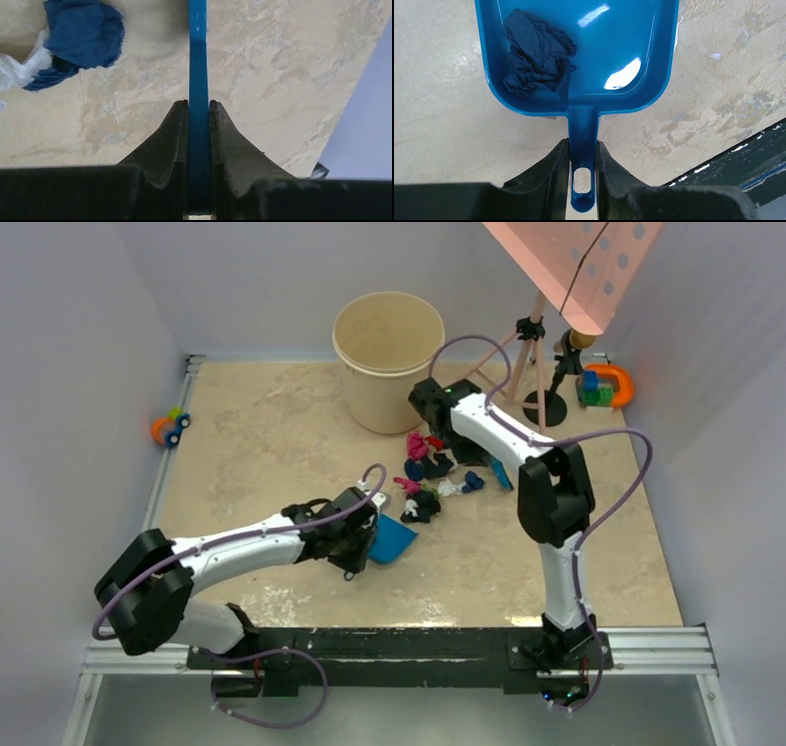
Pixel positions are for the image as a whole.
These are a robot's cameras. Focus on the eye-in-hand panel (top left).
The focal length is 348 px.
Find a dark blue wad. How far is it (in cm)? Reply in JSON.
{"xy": [81, 29], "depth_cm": 17.6}
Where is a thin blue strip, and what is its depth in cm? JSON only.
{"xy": [197, 14], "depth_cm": 14.5}
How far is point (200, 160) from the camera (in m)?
0.086
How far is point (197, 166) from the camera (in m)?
0.084
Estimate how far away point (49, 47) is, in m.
0.172
